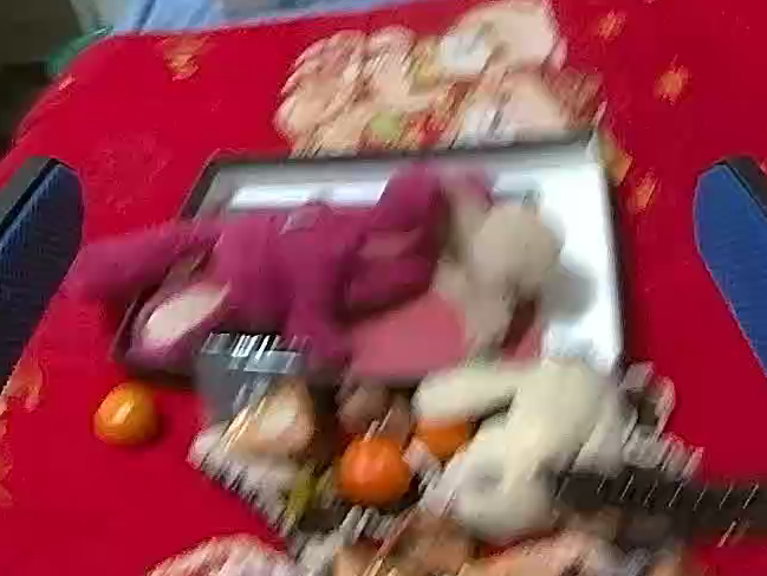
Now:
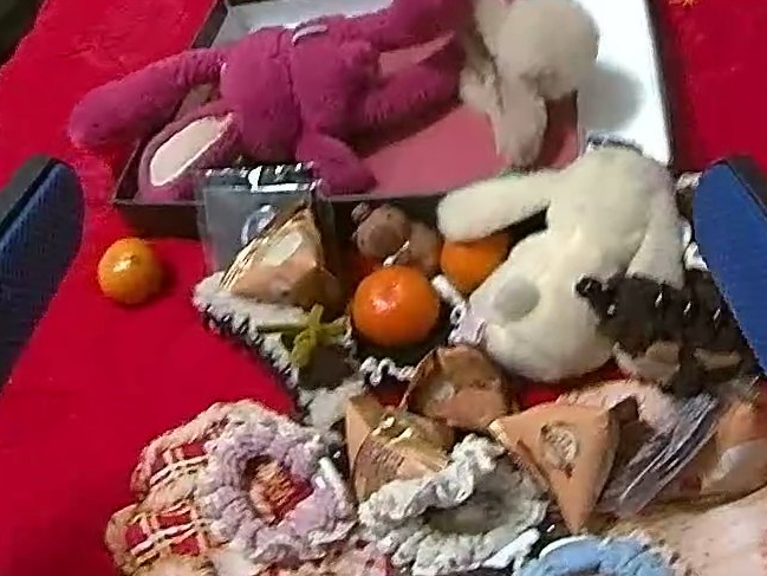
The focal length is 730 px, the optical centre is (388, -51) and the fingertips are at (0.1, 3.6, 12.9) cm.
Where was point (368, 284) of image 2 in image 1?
[351, 449]
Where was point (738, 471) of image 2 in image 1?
out of view
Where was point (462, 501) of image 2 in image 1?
out of view
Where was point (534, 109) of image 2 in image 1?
[501, 309]
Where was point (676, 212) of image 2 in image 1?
[621, 411]
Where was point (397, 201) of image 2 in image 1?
[379, 381]
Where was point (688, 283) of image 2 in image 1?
[626, 474]
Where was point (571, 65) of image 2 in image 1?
[535, 272]
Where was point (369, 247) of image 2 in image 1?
[352, 420]
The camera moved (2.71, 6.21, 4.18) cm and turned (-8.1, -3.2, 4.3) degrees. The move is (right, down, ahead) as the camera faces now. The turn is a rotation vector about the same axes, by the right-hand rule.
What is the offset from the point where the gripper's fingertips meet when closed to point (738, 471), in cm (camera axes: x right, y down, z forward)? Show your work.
Same point in image 1: out of view, so can't triangulate
Depth by eye: about 17.7 cm
Right of the camera: about 11.7 cm
Down from the camera: about 17.5 cm
From the fingertips = (right, down, depth) - fingertips = (11.7, 17.5, 17.7) - (0.1, 3.6, 12.9) = (11.6, 13.9, 4.8) cm
Would closing now pinch that exact spot? no
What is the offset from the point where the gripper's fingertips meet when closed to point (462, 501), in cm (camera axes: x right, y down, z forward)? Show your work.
Same point in image 1: out of view, so can't triangulate
Depth by eye: about 20.8 cm
Right of the camera: about 2.7 cm
Down from the camera: about 20.0 cm
From the fingertips = (right, down, depth) - fingertips = (2.7, 20.0, 20.8) - (0.1, 3.6, 12.9) = (2.6, 16.4, 7.9) cm
Would closing now pinch that exact spot? no
